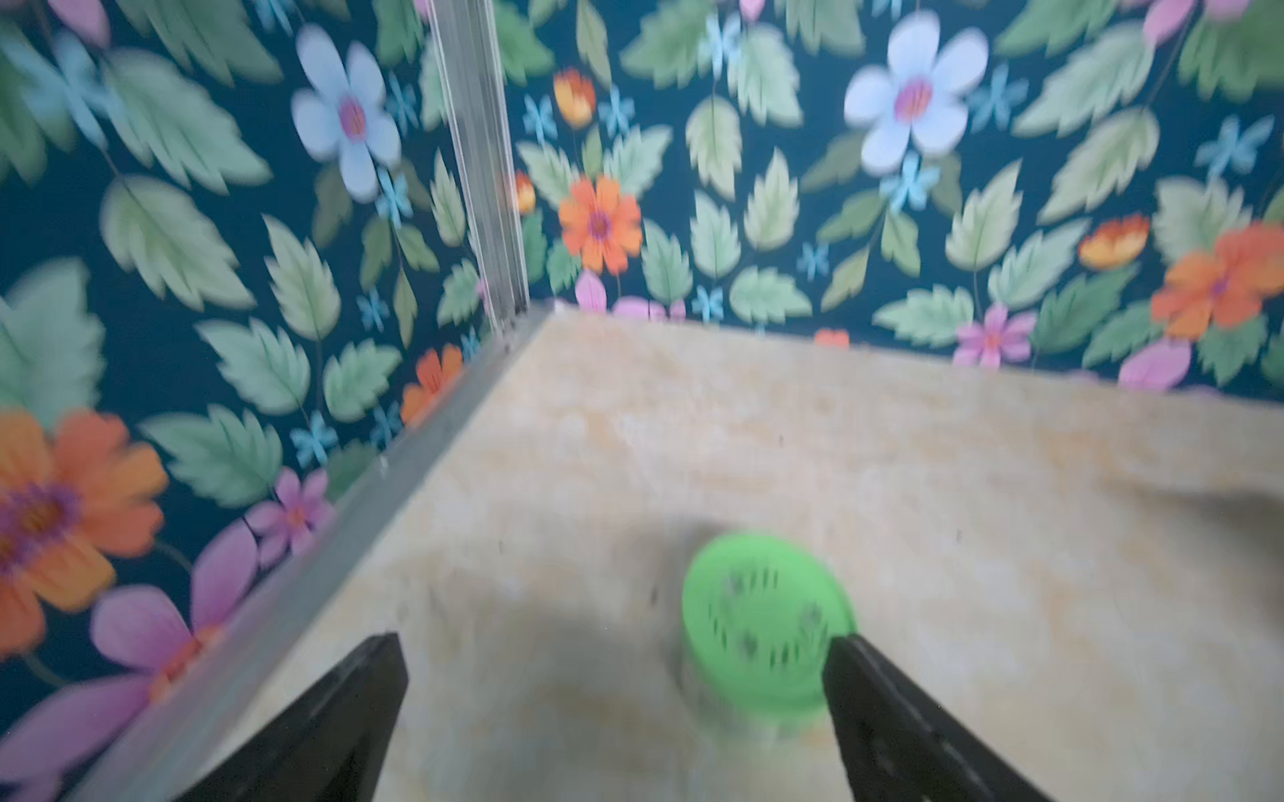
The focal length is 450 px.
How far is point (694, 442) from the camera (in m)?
0.335
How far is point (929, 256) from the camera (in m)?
0.392
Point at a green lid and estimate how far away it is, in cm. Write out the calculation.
Location: (764, 603)
Edge pixels: (731, 704), (793, 546)
Span in the image = √((793 - 731)² + (704 - 546)²) = 170 px
True span ≈ 7.4 cm
Depth = focal length × true span / span in the image = 450 × 7.4 / 170 = 19.6 cm
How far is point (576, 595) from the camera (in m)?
0.245
